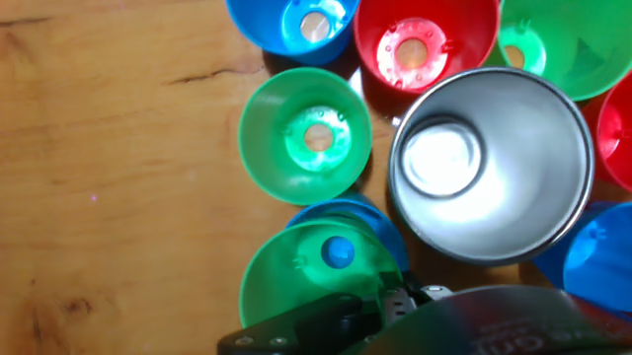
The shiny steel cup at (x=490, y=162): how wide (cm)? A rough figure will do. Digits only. 9
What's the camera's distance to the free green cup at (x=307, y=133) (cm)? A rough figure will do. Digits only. 34
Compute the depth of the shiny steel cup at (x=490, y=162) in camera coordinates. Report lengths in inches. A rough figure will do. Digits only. 13
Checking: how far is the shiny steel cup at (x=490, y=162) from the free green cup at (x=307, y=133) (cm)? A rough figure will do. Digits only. 14
